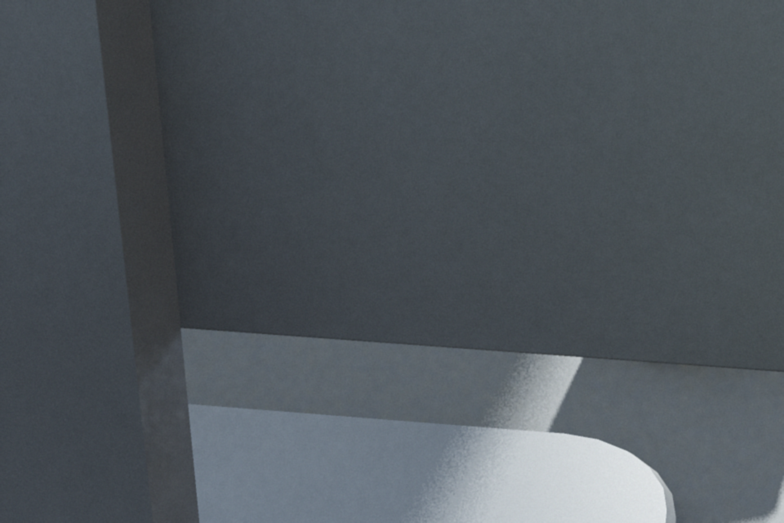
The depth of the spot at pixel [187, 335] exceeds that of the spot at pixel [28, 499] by 17 centimetres.
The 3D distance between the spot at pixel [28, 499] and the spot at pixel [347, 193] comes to 7 centimetres.
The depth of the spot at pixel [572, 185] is 33 centimetres.
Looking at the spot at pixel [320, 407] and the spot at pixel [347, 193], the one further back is the spot at pixel [320, 407].
